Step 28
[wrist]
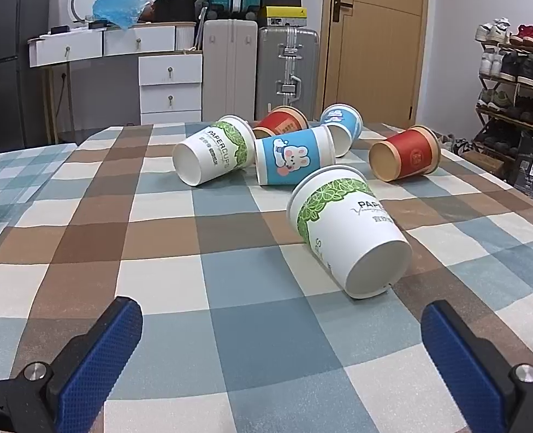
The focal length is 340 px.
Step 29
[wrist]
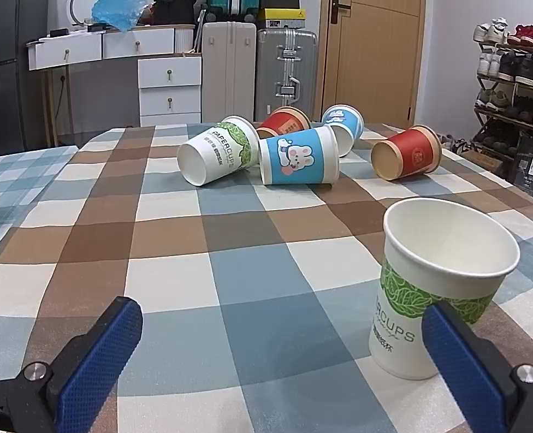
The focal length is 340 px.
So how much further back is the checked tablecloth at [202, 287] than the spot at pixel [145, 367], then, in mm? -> 67 mm
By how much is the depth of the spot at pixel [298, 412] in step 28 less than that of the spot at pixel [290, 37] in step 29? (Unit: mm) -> 1538 mm
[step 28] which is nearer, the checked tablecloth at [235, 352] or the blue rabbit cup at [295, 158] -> The checked tablecloth
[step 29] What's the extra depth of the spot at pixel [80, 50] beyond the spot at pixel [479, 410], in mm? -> 1350 mm
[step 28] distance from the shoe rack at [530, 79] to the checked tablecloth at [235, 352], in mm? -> 1998 mm
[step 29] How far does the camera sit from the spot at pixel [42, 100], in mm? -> 1697 mm
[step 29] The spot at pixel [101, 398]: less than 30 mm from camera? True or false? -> False
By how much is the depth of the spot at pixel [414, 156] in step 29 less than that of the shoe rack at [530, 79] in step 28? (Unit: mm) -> 882 mm
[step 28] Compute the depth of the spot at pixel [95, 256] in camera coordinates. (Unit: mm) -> 255 mm
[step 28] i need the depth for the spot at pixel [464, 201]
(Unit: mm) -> 385 mm
